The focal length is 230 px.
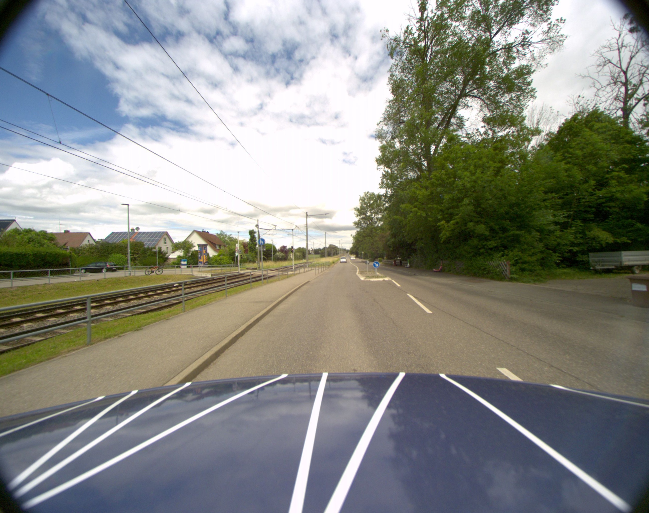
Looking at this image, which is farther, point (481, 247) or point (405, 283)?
point (481, 247)

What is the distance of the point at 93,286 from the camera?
51.9 feet

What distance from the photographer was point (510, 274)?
40.9ft

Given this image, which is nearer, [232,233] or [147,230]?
[147,230]

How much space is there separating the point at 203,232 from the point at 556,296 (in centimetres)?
6167

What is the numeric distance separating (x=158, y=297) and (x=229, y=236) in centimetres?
6606

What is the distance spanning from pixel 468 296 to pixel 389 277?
8.05 metres

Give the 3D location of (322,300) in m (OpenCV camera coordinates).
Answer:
(-0.12, 1.58, 8.77)

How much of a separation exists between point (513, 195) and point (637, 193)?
7952 mm

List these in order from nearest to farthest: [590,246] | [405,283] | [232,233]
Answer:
[405,283], [590,246], [232,233]

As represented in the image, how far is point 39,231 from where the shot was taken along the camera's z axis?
1556 inches

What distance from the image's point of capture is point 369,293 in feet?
32.5

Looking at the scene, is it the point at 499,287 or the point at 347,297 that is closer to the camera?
the point at 347,297

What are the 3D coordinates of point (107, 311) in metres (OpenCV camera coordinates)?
(-9.92, 2.36, 10.33)

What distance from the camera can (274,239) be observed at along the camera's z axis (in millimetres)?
54705

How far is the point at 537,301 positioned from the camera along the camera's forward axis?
8439 millimetres

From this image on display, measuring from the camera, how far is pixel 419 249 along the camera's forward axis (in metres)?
25.0

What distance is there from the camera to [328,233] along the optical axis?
7202cm

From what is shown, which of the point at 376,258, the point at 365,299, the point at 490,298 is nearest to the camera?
the point at 365,299

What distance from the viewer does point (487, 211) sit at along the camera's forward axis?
14818 mm

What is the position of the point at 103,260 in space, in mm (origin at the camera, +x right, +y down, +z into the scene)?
(-32098, 179, 32910)

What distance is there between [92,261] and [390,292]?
140 ft

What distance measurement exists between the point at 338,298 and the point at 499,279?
10.4 meters
